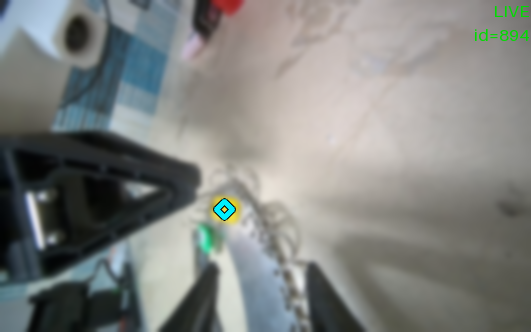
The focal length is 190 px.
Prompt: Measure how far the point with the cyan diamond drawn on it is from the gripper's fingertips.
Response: About 4.0 inches.

